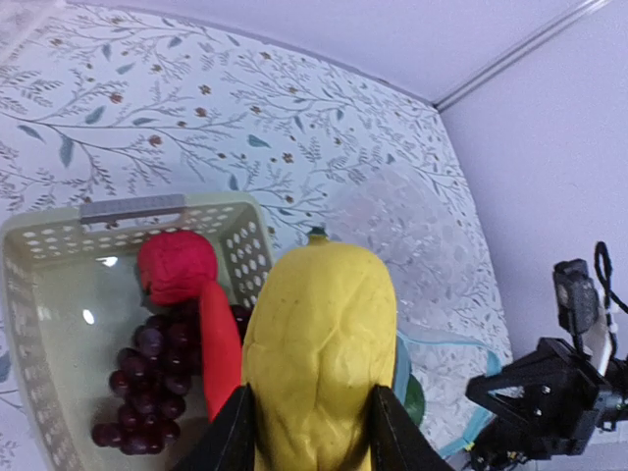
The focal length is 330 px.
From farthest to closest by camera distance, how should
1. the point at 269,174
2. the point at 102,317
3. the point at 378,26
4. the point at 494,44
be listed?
the point at 494,44 → the point at 378,26 → the point at 269,174 → the point at 102,317

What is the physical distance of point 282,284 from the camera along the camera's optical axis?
9.3 centimetres

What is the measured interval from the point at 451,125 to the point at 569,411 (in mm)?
783

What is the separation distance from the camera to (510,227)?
0.682 meters

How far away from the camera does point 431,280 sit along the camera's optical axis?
0.514 m

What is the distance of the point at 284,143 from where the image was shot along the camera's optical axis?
43.4cm

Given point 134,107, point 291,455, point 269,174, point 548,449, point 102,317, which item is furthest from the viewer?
point 269,174

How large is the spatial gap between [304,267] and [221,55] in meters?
0.444

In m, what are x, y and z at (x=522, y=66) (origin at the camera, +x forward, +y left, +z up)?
(0.630, -0.512, 0.399)

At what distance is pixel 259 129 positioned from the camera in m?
0.419

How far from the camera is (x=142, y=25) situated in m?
0.365

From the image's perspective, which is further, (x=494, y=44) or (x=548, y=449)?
(x=494, y=44)

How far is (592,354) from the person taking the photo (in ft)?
0.622

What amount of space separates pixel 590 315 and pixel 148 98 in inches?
18.79

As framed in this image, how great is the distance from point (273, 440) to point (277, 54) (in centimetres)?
54.3

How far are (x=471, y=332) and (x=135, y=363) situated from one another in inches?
21.31

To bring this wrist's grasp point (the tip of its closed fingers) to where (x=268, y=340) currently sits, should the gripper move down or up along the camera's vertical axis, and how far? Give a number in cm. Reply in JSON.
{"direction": "up", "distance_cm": 2.2}

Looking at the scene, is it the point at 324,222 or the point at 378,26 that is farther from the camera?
the point at 378,26

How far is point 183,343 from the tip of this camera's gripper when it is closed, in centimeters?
15.4

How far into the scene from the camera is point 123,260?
0.885 feet

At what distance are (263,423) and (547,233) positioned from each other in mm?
748

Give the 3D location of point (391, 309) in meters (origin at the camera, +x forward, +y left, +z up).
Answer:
(0.095, -0.024, -0.023)

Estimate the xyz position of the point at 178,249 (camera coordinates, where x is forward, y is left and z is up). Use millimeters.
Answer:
(248, 104, -14)

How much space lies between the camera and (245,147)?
1.299 ft

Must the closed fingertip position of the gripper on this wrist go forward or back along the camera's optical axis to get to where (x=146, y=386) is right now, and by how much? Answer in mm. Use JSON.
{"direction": "forward", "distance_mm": 114}

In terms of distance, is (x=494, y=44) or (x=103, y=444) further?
(x=494, y=44)

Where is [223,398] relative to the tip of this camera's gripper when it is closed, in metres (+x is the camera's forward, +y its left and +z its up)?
(0.095, 0.056, -0.054)
